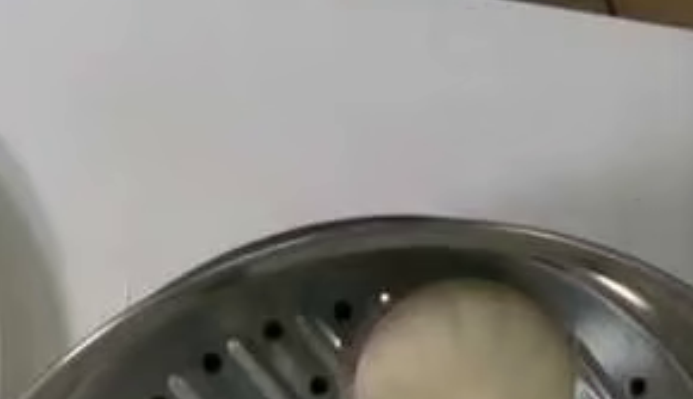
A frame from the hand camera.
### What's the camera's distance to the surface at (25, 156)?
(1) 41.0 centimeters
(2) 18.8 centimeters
1

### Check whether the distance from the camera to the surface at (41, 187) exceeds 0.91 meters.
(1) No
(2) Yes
1

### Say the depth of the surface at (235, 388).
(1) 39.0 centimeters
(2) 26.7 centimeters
2

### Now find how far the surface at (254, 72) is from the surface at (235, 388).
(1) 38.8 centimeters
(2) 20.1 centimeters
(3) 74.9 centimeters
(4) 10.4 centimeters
2

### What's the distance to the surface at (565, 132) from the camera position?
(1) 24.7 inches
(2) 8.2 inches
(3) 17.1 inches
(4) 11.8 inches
3

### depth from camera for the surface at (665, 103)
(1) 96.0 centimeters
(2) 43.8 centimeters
2

